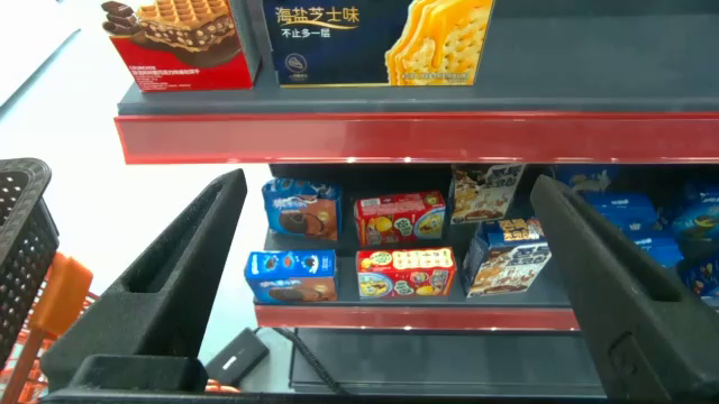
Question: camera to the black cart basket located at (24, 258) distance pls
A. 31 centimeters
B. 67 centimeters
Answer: A.

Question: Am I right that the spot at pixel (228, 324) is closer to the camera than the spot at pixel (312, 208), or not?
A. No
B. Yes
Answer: A.

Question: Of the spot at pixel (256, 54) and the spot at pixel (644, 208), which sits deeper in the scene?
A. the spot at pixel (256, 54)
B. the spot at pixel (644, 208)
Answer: B.

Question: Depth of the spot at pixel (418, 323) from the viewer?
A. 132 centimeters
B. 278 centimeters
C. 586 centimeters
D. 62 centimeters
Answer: D.

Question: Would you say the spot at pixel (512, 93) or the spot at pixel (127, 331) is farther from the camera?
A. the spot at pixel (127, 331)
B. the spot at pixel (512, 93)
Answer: B.

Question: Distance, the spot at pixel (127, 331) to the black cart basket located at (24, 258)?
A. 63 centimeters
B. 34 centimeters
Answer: B.

